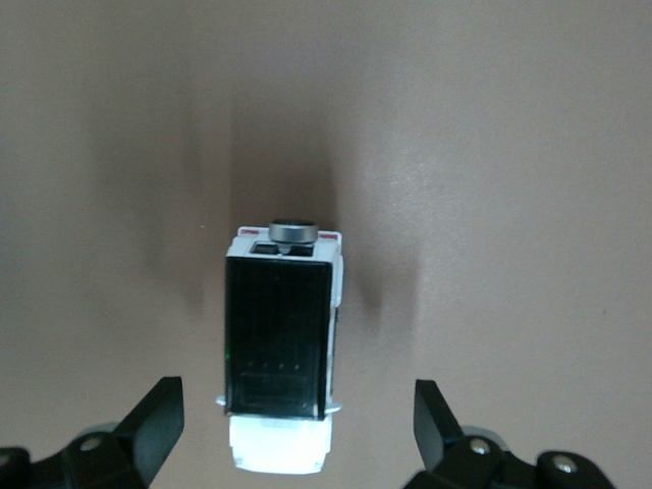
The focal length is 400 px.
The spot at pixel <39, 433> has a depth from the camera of 22.4 cm.
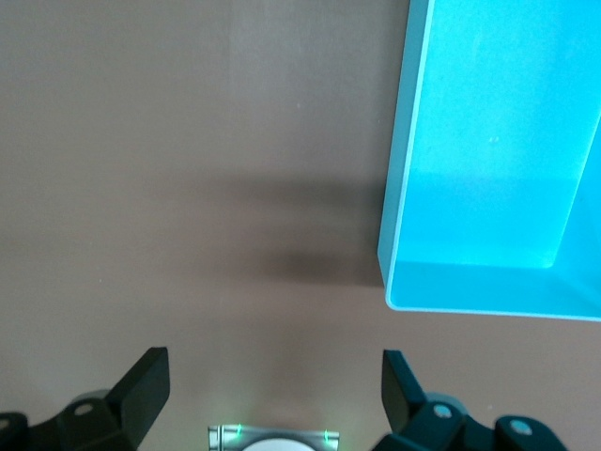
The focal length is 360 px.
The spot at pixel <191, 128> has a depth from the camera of 40.0 cm.
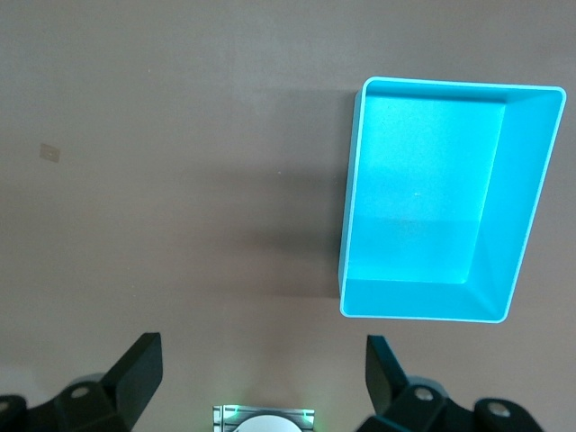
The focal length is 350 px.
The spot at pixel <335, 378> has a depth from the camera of 65.0 cm.
